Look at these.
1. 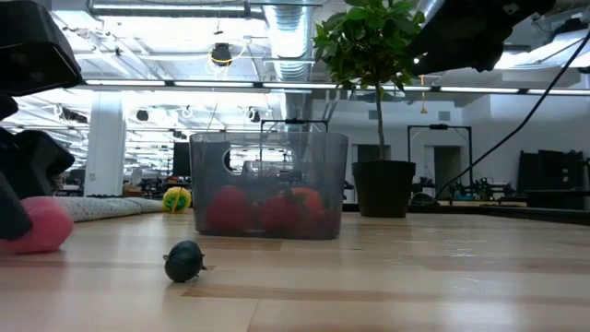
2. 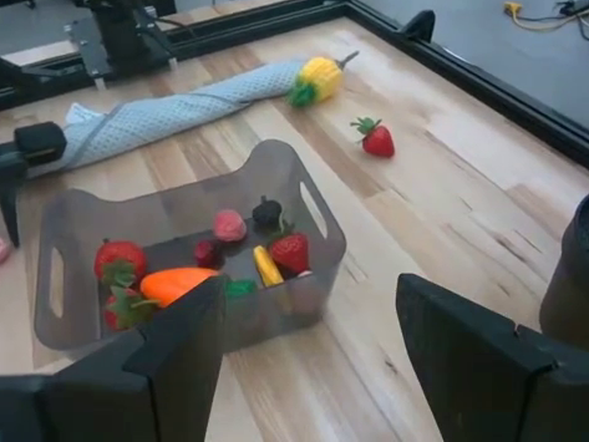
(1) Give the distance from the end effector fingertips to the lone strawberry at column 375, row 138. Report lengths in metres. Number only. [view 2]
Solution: 0.344
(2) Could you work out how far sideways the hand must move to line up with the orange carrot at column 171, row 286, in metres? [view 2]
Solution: 0.086 left
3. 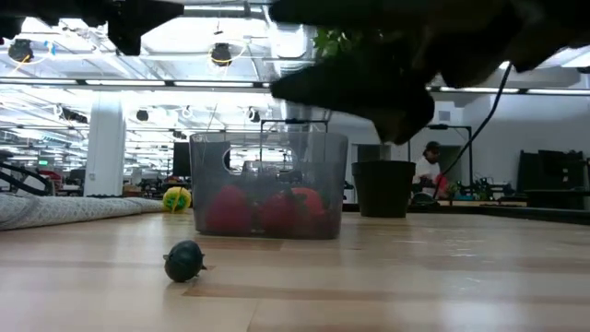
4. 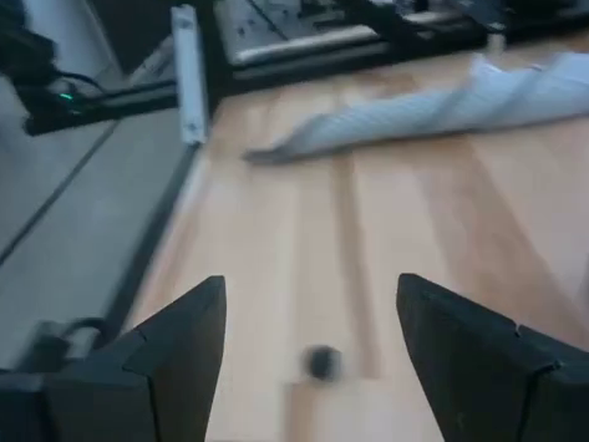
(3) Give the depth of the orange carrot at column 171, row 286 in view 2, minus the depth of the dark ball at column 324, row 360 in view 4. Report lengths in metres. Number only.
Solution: 0.115
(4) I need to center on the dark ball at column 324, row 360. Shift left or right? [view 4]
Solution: right
